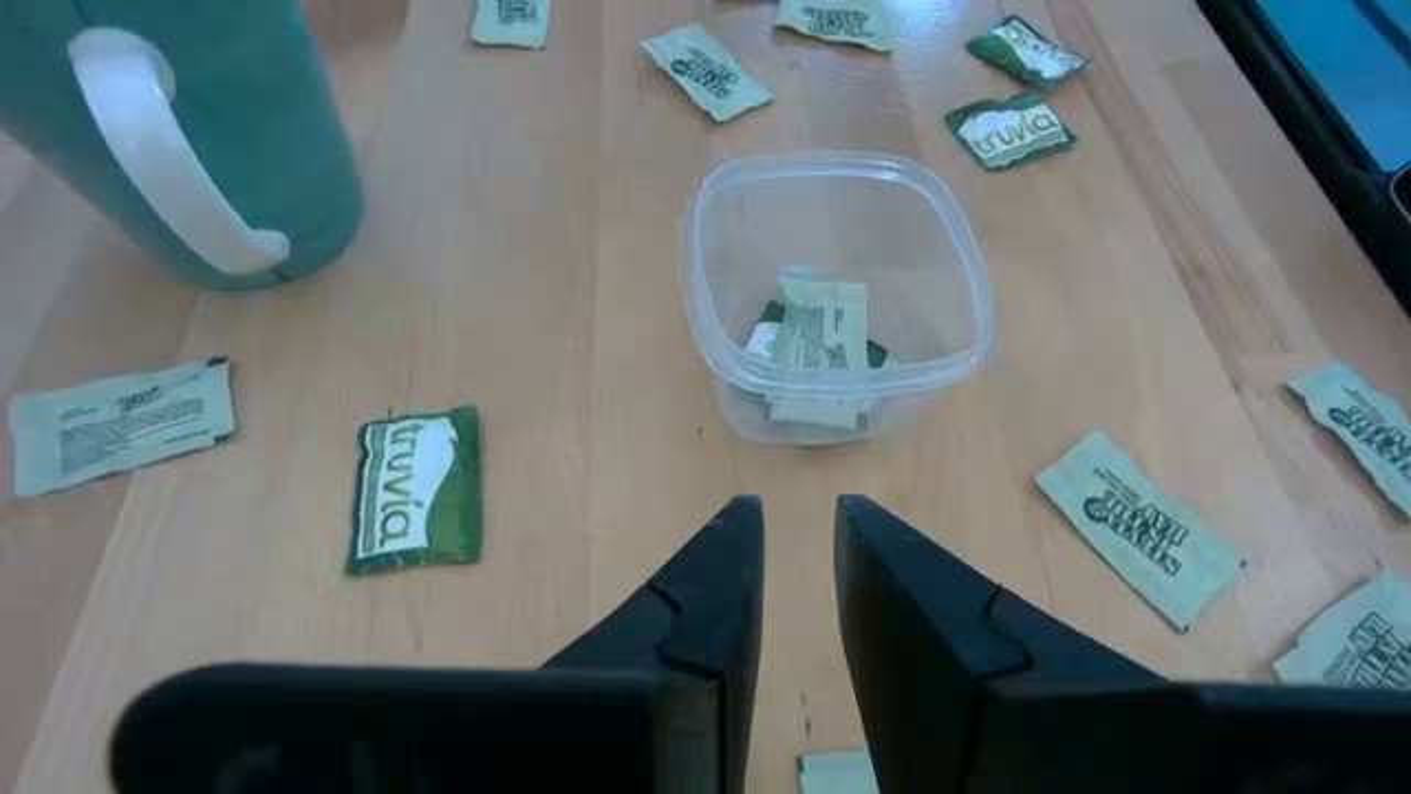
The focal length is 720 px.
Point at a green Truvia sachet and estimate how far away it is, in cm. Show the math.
Location: (408, 486)
Endpoints: (358, 490), (481, 490)
Span in the image = 481 − 358 = 123 px
Physical span ≈ 3.7 cm
Depth = focal length × physical span ÷ span in the image = 720 × 3.7 ÷ 123 = 21.7 cm
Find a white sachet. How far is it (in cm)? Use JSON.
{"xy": [122, 420], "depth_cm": 22.5}
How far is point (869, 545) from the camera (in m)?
0.09
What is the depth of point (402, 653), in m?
0.20
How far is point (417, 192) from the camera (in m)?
0.28
